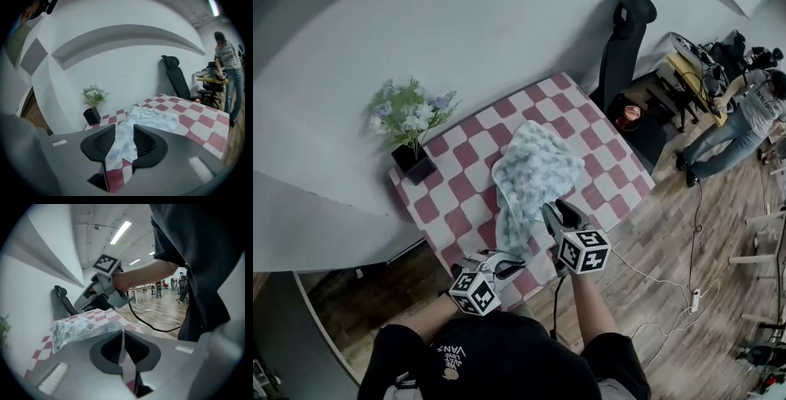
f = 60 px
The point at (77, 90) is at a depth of 0.475 m.
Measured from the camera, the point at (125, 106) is 0.579 m away.
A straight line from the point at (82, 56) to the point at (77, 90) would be 0.338 m long.
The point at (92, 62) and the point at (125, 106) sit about 0.526 m from each other.
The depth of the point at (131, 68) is 0.528 m.
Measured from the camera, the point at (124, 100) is 0.573 m away.
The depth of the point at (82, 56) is 0.420 m.
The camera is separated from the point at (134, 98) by 0.590 m.
